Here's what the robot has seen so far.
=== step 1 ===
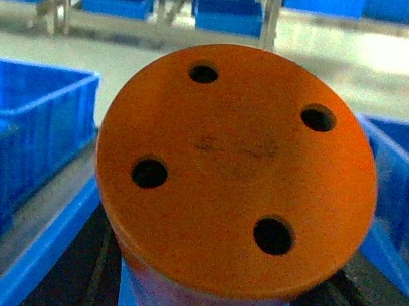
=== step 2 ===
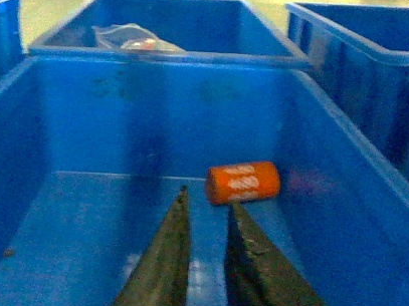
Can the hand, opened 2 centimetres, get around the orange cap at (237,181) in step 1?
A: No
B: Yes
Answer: A
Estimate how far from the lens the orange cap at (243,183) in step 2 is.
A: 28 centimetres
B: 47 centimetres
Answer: B
